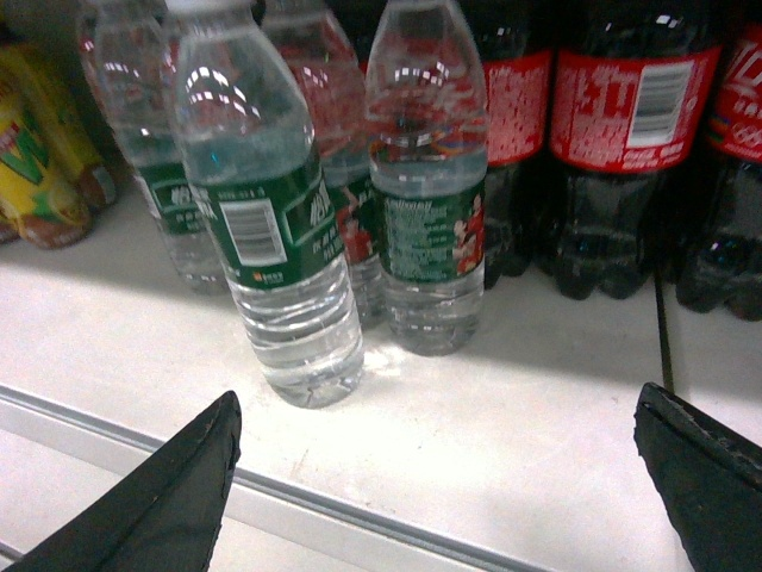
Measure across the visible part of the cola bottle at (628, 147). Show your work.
Actual size ~ 7.4 cm
Opposite edges: (550, 139), (687, 154)
Size in the image = sqrt((687 - 550)**2 + (154 - 139)**2) = 138 px
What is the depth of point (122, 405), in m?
0.305
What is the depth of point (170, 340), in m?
0.351
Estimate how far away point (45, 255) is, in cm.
46.9
